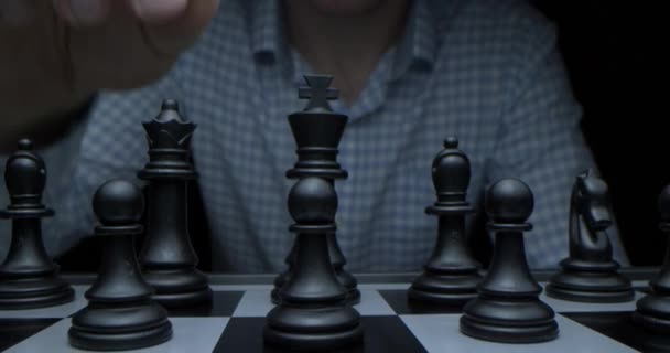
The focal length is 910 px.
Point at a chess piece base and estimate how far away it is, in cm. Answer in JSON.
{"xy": [509, 321], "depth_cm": 28.9}
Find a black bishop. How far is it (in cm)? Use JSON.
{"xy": [450, 243], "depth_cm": 36.3}
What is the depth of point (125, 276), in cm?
29.6
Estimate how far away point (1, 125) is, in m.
0.421
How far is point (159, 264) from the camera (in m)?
0.343
